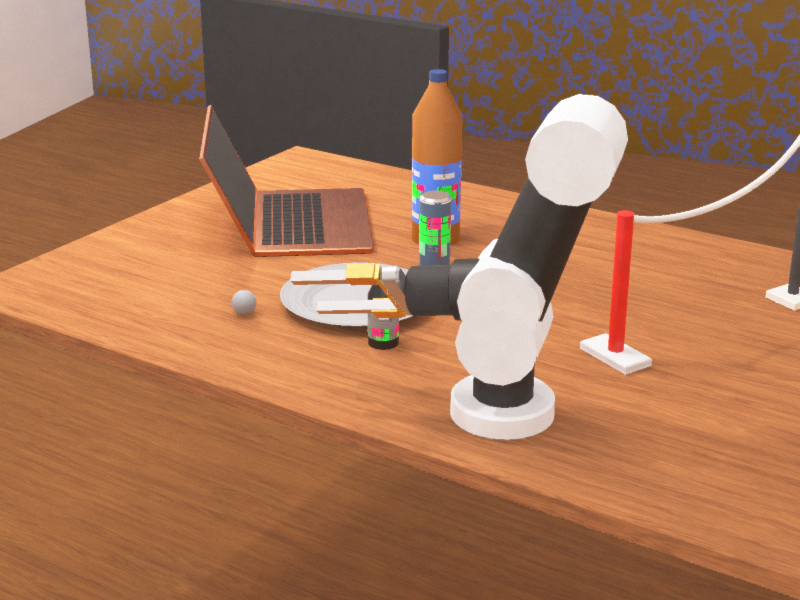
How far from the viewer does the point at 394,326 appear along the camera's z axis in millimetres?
2043

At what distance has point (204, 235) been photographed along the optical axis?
247.9 cm

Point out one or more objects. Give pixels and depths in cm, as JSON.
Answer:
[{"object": "can", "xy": [435, 228], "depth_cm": 228.3}, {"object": "ball", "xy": [243, 302], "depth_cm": 214.0}]

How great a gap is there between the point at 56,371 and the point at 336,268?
1638 millimetres

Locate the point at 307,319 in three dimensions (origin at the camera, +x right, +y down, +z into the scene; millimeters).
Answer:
(-147, 31, 2150)

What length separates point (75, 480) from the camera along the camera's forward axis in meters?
3.179

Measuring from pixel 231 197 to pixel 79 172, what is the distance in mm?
2989

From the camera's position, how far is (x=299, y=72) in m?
3.984

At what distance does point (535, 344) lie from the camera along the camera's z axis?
5.716 ft

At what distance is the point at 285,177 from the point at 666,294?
0.896m

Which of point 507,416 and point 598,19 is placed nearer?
point 507,416

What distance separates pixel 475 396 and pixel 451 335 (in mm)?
272

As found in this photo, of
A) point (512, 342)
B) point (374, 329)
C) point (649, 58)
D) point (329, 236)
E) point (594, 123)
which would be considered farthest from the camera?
point (649, 58)

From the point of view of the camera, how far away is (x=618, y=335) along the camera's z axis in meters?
1.998

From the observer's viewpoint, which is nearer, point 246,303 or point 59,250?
point 246,303

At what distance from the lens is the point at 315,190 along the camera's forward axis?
2667 mm

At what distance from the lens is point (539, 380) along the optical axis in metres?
1.886

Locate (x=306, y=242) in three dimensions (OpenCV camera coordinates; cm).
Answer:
(-16.7, -10.3, 241.4)
